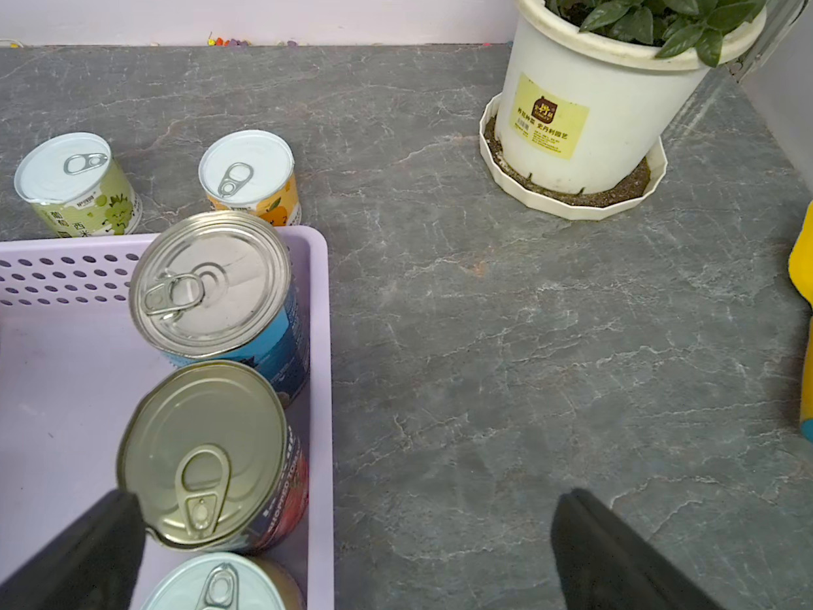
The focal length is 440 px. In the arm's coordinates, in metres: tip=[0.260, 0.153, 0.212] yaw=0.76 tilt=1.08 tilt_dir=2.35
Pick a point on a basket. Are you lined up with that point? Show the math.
Basket: at (38, 277)
Going straight down, the gripper lands at: (357, 570)
Gap right in the image ≈ -0.224 m
Gap up in the image ≈ 0.158 m
Image right, in the arm's axes = (cos(yaw), sin(yaw)) = (cos(0.76), sin(0.76)) = (0.725, 0.689)
Image up, in the arm's axes = (-sin(yaw), cos(yaw)) = (-0.689, 0.725)
Move = gap right × image right + gap up × image up = -0.224 × (0.725, 0.689) + 0.158 × (-0.689, 0.725) = (-0.271, -0.040) m
Target = tip + move = (0.260, 0.153) + (-0.271, -0.040) = (-0.011, 0.113) m
Length of the move = √((-0.271)² + (-0.040)²) = 0.274 m
Lined up (within 0.02 m)? 0.274 ≥ 0.02, so no
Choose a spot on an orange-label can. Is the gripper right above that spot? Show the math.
Orange-label can: at (249, 178)
Going straight down, the gripper lands at: (357, 570)
Gap right in the image ≈ -0.082 m
Gap up in the image ≈ 0.238 m
Image right, in the arm's axes = (cos(yaw), sin(yaw)) = (cos(0.76), sin(0.76)) = (0.725, 0.689)
Image up, in the arm's axes = (-sin(yaw), cos(yaw)) = (-0.689, 0.725)
Move = gap right × image right + gap up × image up = -0.082 × (0.725, 0.689) + 0.238 × (-0.689, 0.725) = (-0.223, 0.116) m
Target = tip + move = (0.260, 0.153) + (-0.223, 0.116) = (0.037, 0.269) m
Length of the move = √((-0.223)² + 0.116²) = 0.251 m
Lined up (within 0.02 m)? 0.251 ≥ 0.02, so no
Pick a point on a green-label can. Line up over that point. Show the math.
Green-label can: at (76, 184)
Going straight down, the gripper lands at: (357, 570)
Gap right in the image ≈ -0.219 m
Gap up in the image ≈ 0.234 m
Image right, in the arm's axes = (cos(yaw), sin(yaw)) = (cos(0.76), sin(0.76)) = (0.725, 0.689)
Image up, in the arm's axes = (-sin(yaw), cos(yaw)) = (-0.689, 0.725)
Move = gap right × image right + gap up × image up = -0.219 × (0.725, 0.689) + 0.234 × (-0.689, 0.725) = (-0.320, 0.019) m
Target = tip + move = (0.260, 0.153) + (-0.320, 0.019) = (-0.060, 0.172) m
Length of the move = √((-0.320)² + 0.019²) = 0.321 m
Lined up already (within 0.02 m)? 0.321 ≥ 0.02, so no
